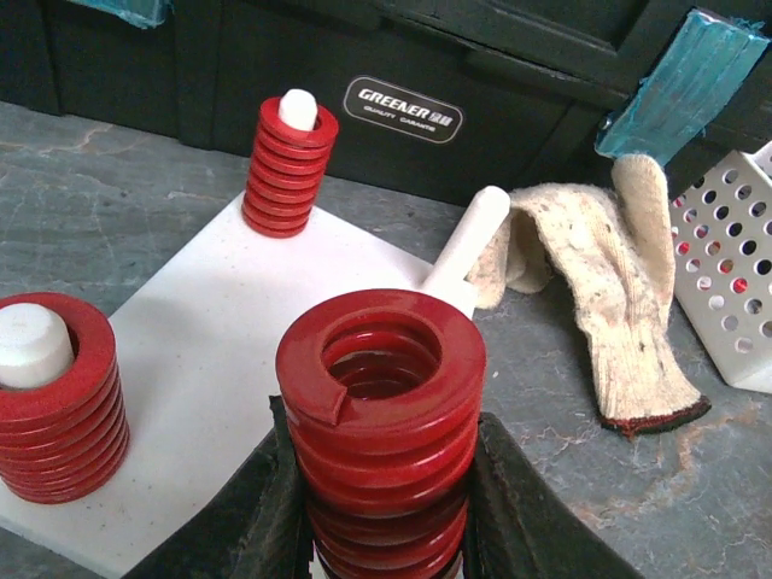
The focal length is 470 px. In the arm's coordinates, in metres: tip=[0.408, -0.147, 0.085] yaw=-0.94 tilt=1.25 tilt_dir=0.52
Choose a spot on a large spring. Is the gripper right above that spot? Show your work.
Large spring: pixel (381, 367)
Where the gripper would land: (396, 460)
Error right in the picture: about -0.009 m
Error up in the picture: about 0.008 m
Picture right, in the arm's axes = (cos(yaw), sin(yaw)) = (cos(-0.94), sin(-0.94)) = (0.590, -0.808)
Picture up, in the arm's axes = (-sin(yaw), cos(yaw)) = (0.808, 0.590)
Move = error right * picture right + error up * picture up = -0.009 * (0.590, -0.808) + 0.008 * (0.808, 0.590) = (0.001, 0.012) m
Goal = tip + move = (0.408, -0.147) + (0.001, 0.012) = (0.409, -0.135) m
Length of the move = sqrt(0.001^2 + 0.012^2) = 0.012 m
Lined up (within 0.02 m)? 0.012 < 0.02, so yes
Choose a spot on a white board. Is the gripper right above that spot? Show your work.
White board: pixel (199, 331)
Where the gripper would land: (396, 460)
Error right in the picture: about -0.056 m
Error up in the picture: about 0.066 m
Picture right, in the arm's axes = (cos(yaw), sin(yaw)) = (cos(-0.94), sin(-0.94)) = (0.590, -0.808)
Picture up, in the arm's axes = (-sin(yaw), cos(yaw)) = (0.808, 0.590)
Move = error right * picture right + error up * picture up = -0.056 * (0.590, -0.808) + 0.066 * (0.808, 0.590) = (0.020, 0.084) m
Goal = tip + move = (0.408, -0.147) + (0.020, 0.084) = (0.428, -0.063) m
Length of the move = sqrt(0.020^2 + 0.084^2) = 0.086 m
Lined up (within 0.02 m)? 0.086 >= 0.02, so no
